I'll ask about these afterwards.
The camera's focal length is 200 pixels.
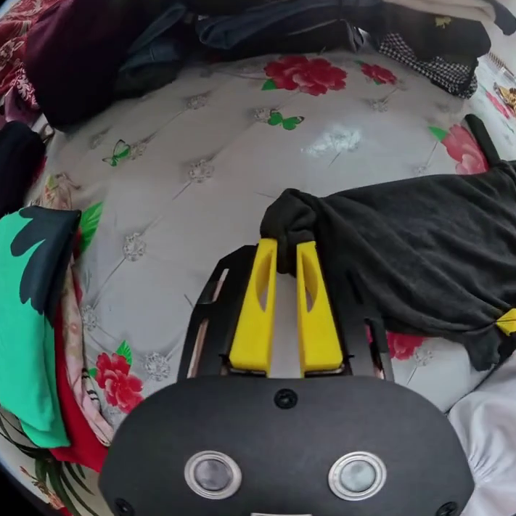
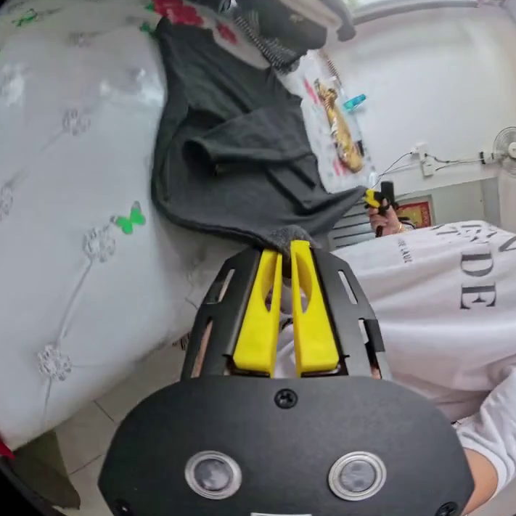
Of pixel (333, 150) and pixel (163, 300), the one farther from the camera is pixel (333, 150).
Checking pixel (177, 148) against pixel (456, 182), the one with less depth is pixel (177, 148).
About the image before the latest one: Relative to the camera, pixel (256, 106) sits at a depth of 0.232 m.
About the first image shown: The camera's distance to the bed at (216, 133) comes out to 0.228 m.
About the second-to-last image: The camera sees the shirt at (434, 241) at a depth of 0.180 m.
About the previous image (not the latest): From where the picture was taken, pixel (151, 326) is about 0.196 m away.
